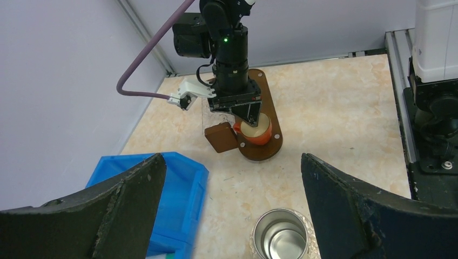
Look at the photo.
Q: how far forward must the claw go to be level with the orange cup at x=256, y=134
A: 206 mm
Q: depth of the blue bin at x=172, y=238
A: 392 mm
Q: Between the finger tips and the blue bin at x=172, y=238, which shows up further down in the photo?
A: The blue bin at x=172, y=238
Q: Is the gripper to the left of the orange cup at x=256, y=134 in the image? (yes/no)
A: Yes
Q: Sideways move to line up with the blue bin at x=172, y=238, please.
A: Left by 102 mm
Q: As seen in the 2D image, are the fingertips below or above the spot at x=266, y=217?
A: Above
